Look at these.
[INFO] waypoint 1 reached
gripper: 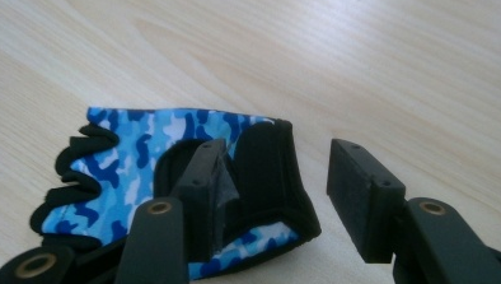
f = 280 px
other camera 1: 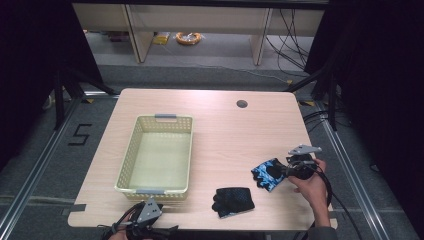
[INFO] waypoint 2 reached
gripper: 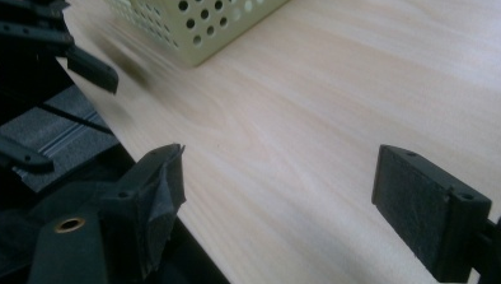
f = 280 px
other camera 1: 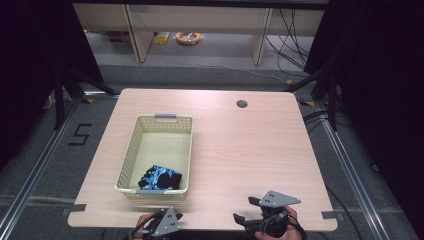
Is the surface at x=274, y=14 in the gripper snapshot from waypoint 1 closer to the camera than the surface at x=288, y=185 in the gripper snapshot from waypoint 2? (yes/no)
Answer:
No
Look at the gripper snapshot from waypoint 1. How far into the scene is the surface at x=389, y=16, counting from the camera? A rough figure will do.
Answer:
Roughly 208 mm
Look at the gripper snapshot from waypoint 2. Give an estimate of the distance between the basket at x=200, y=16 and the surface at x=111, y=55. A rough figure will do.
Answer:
Roughly 139 mm
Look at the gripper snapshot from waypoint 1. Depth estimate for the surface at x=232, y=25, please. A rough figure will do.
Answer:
Roughly 194 mm
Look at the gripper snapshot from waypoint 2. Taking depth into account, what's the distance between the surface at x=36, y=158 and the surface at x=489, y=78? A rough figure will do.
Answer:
Roughly 294 mm
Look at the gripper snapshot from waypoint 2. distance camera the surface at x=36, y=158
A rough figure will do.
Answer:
Roughly 172 mm
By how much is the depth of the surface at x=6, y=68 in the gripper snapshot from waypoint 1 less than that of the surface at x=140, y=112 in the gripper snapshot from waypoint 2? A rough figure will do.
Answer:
70 mm
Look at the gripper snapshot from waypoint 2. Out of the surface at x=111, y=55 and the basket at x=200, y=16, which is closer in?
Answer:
The basket at x=200, y=16
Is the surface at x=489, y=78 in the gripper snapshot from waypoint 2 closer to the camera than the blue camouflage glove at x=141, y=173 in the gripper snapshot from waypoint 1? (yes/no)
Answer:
No
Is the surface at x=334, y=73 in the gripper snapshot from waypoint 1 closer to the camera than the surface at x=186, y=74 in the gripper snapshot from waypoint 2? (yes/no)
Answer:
Yes
